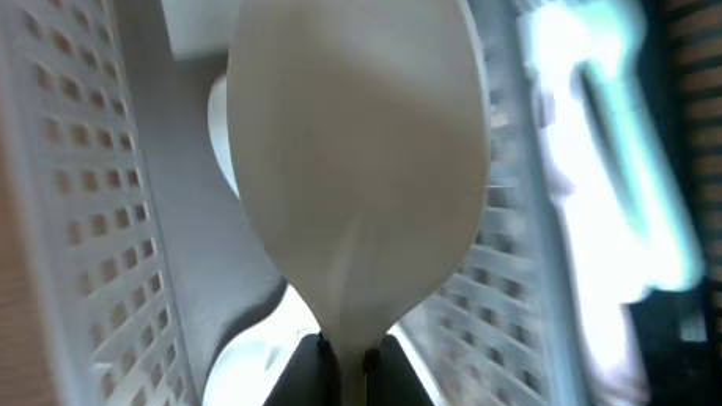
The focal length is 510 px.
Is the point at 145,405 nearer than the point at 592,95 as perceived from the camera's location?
Yes

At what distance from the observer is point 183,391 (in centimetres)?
19.5

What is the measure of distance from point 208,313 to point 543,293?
13.2cm

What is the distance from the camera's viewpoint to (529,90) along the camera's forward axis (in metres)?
0.136

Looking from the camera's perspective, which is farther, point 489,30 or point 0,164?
point 0,164

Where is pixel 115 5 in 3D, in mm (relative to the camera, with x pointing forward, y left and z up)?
(195, 98, 78)

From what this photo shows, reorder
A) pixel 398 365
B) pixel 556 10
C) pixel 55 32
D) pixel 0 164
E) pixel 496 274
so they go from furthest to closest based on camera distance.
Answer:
pixel 556 10 > pixel 0 164 > pixel 496 274 > pixel 55 32 > pixel 398 365

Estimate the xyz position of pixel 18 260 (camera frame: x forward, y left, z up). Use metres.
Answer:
(0.194, 0.133, -0.022)

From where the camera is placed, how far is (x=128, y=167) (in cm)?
18.0

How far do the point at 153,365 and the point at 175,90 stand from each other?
0.104 metres

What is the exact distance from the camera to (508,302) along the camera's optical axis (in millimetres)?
156

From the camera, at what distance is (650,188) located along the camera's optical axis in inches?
9.24

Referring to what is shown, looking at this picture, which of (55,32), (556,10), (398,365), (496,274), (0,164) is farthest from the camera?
(556,10)

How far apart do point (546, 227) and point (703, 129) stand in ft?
0.434

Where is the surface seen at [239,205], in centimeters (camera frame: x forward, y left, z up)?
(20.8, 5.0, -0.1)

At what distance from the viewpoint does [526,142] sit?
0.446ft

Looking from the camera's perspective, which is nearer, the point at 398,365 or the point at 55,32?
the point at 398,365

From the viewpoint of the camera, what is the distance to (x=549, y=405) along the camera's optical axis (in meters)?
0.144

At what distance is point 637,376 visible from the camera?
239mm

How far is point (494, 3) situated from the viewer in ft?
0.439

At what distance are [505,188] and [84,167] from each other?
0.391 feet

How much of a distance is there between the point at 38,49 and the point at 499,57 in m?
0.120
